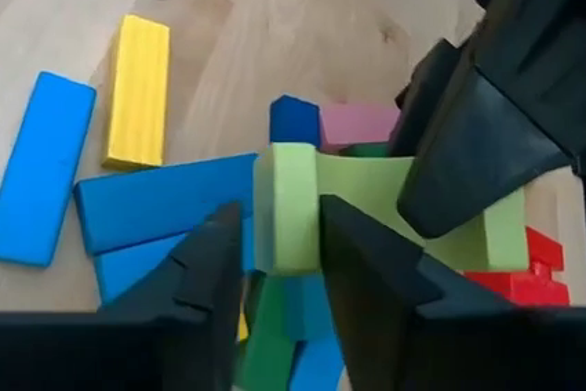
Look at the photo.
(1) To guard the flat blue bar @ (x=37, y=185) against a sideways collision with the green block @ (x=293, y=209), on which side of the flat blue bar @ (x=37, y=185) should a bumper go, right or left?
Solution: Right
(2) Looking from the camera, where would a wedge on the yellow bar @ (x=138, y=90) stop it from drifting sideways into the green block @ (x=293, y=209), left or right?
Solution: Right
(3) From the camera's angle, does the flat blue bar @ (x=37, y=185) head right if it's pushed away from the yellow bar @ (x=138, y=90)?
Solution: No
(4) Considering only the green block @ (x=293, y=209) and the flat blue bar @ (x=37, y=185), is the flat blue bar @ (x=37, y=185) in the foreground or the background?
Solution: The background
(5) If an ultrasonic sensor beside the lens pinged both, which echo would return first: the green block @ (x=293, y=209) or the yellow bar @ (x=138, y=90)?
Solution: The green block
